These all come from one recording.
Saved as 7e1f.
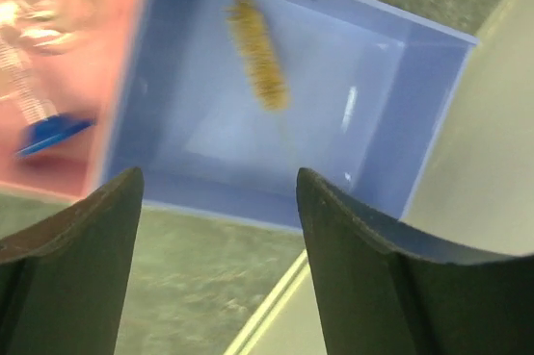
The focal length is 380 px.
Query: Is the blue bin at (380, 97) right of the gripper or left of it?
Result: right
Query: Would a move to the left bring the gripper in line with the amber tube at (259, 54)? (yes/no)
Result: no
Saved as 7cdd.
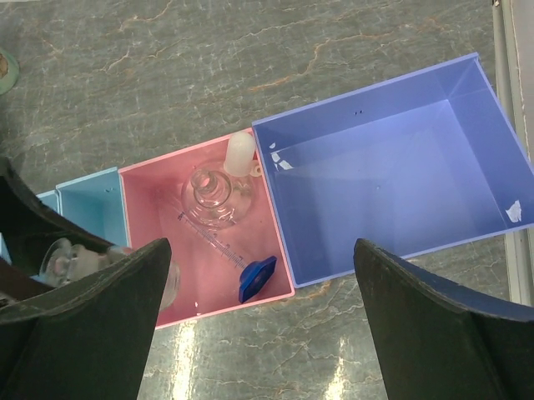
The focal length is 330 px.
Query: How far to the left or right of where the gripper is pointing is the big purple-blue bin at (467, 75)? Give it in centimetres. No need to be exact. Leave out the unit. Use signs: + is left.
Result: -20
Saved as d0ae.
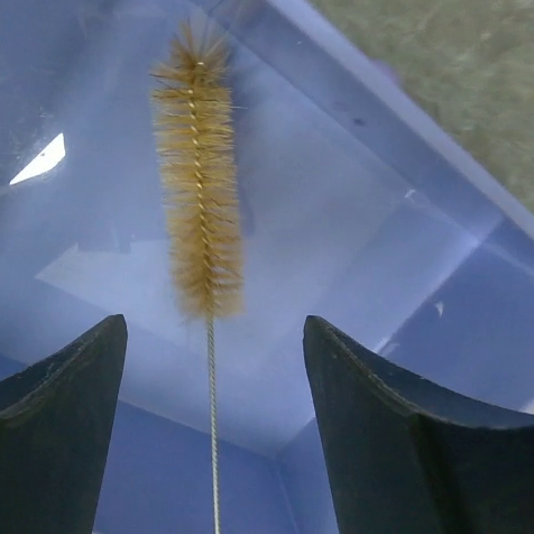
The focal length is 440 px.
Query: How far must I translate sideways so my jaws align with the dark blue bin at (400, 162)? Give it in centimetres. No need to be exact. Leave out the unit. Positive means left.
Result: -7
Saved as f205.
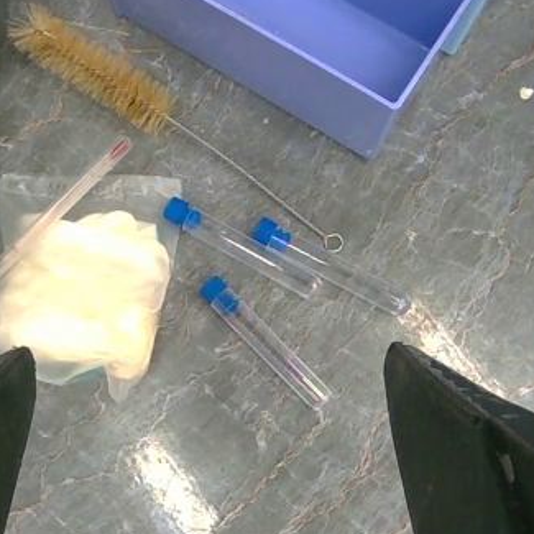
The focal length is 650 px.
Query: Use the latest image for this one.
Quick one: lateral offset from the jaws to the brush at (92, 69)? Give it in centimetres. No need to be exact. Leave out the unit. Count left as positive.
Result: 6
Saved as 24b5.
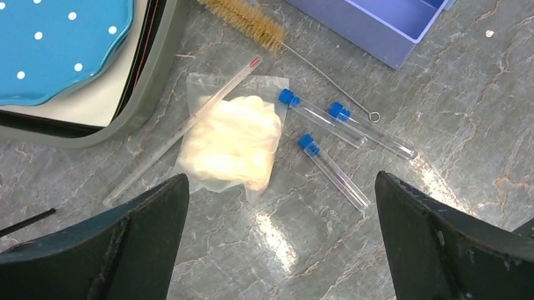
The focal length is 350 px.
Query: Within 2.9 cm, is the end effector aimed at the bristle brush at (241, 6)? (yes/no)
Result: no
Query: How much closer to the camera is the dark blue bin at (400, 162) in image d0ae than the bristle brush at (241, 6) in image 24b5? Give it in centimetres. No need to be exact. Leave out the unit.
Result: 14
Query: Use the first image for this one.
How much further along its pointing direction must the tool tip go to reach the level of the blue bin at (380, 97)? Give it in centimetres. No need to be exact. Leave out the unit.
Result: 15
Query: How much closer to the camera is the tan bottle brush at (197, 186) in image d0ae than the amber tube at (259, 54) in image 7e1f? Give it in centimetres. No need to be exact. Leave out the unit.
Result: 14
